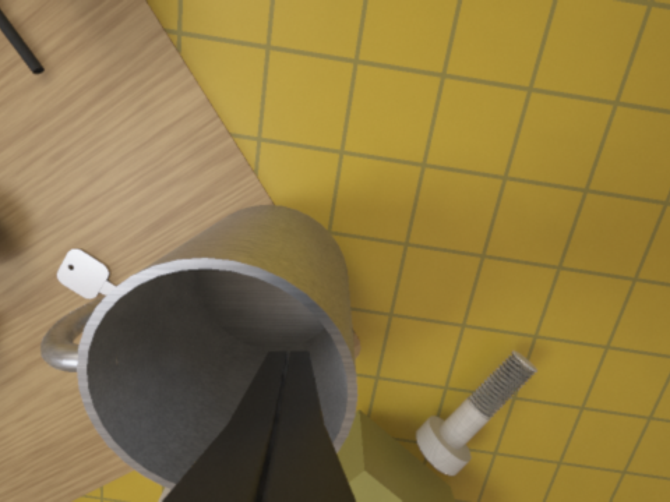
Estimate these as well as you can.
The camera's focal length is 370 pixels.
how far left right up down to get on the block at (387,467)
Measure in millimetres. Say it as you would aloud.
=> Right by forty-eight millimetres, down by one hundred ten millimetres.
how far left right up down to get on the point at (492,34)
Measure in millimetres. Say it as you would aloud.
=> Right by ninety-three millimetres, up by one hundred seventeen millimetres.
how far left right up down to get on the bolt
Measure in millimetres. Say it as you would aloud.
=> Right by ninety-six millimetres, down by eighty-two millimetres.
